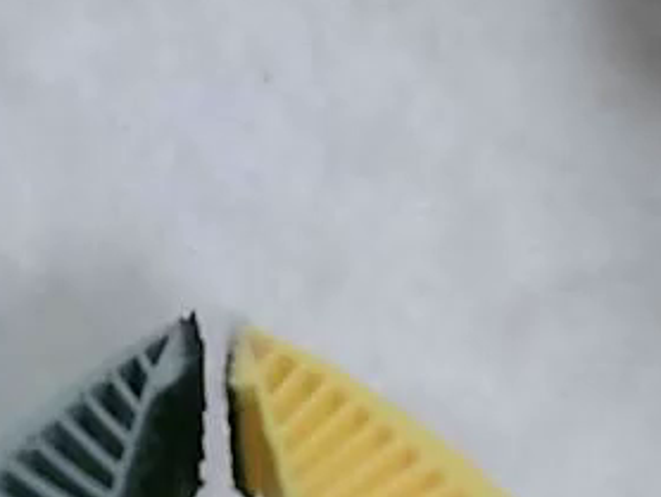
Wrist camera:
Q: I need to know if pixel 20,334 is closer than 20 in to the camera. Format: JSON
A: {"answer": true}
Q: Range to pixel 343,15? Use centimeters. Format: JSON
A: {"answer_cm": 16.8}
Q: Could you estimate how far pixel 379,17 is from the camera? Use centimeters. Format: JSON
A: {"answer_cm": 16.8}
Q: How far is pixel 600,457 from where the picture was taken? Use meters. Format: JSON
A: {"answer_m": 0.163}
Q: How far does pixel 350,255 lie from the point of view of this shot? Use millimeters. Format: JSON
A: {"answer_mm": 166}
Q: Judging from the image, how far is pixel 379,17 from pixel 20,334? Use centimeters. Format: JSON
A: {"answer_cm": 7.5}
